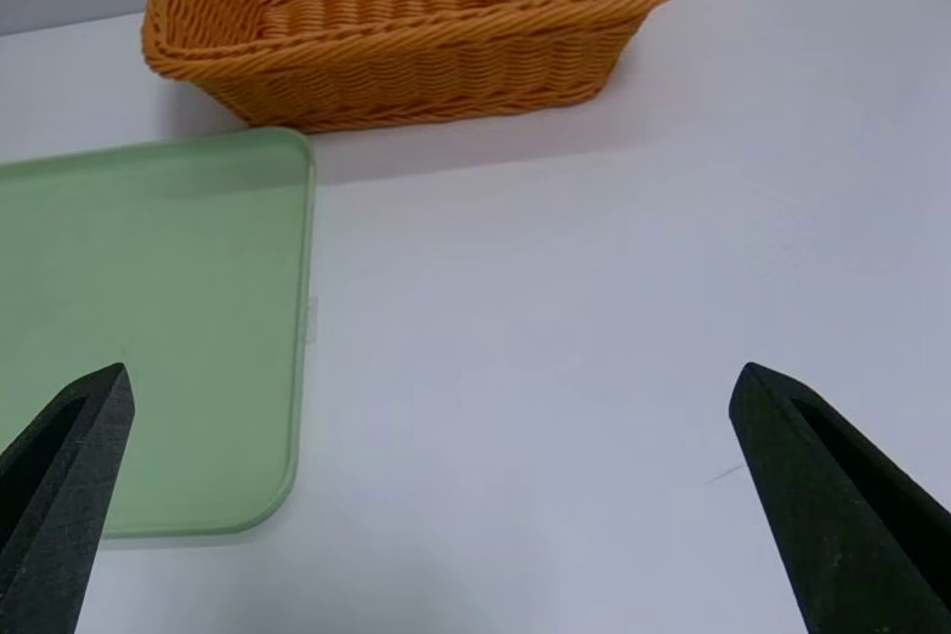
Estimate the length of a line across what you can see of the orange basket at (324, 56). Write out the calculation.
True span ≈ 25.8 cm
Opposite edges: (145, 56), (618, 56)
Span in the image = 618 − 145 = 473 px
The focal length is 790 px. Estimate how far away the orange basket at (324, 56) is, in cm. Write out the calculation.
Depth = focal length × true span ÷ span in the image = 790 × 25.8 ÷ 473 = 43.1 cm
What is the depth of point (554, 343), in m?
0.396
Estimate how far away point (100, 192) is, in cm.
50.6
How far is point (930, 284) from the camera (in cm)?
37.2
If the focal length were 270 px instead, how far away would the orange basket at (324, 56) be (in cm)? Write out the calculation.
Depth = focal length × true span ÷ span in the image = 270 × 25.8 ÷ 473 = 14.7 cm
